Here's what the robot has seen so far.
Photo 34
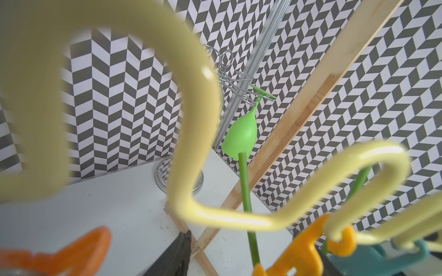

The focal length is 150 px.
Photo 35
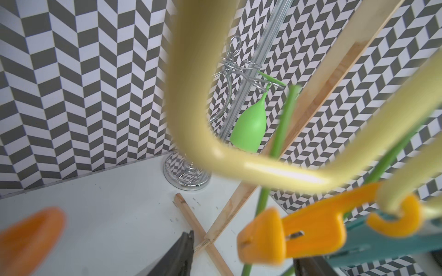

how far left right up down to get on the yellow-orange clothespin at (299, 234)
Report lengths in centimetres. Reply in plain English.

Needs 2.8 centimetres to the right and 2.7 centimetres up to point at the yellow-orange clothespin at (299, 234).

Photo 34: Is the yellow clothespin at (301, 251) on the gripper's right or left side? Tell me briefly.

Right, as far as I can tell.

